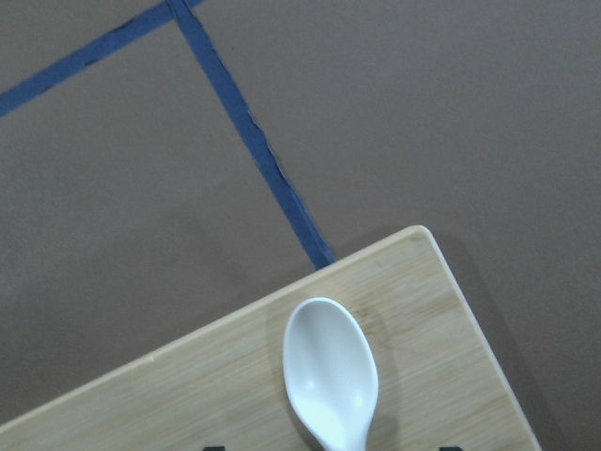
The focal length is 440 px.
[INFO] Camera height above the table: 19.0 centimetres
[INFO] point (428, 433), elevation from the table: 1.7 centimetres
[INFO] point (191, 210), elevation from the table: 0.0 centimetres
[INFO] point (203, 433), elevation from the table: 1.6 centimetres
